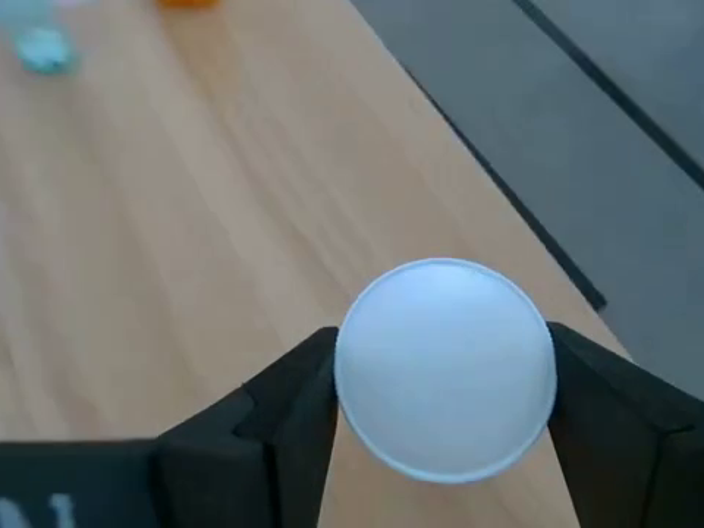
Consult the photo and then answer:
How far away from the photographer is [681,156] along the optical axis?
1.551 metres

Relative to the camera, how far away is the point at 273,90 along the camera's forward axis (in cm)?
24.1

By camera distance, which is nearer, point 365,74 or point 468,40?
point 365,74

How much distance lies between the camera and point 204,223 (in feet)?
0.670

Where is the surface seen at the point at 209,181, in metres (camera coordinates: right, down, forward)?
(-0.062, -0.036, 0.214)

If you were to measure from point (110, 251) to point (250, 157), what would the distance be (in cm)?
7.1

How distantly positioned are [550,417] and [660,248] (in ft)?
5.162

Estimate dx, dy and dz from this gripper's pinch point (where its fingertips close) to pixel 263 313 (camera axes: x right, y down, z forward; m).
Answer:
(-0.052, 0.000, 0.079)

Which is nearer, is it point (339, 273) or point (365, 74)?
point (339, 273)

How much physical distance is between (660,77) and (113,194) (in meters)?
2.101

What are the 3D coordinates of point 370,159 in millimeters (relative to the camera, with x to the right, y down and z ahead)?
(9, -49, 225)

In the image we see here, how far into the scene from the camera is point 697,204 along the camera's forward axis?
57.50 inches

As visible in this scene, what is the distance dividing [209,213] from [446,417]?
0.492ft

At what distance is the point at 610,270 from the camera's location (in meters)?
1.331

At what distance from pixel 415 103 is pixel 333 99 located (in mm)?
42

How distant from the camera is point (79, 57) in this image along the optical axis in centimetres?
24.2

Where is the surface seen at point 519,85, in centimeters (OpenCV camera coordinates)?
(59.8, -63.3, 165.0)

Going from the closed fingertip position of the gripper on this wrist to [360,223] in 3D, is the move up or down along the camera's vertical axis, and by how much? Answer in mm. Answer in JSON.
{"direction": "up", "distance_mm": 37}

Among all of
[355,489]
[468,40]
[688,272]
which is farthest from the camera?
[468,40]

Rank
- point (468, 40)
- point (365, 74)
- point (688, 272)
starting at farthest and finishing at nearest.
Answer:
point (468, 40), point (688, 272), point (365, 74)

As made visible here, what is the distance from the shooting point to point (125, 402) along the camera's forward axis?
170 millimetres

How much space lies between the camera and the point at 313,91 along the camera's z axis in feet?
0.795

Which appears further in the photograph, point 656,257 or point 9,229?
point 656,257

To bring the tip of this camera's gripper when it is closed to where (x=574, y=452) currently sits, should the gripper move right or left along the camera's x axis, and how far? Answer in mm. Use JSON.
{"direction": "right", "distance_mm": 22}

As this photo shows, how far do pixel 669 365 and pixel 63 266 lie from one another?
1.430 m

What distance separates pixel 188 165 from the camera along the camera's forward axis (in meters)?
0.217

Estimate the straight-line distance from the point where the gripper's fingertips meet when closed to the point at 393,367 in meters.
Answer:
0.018
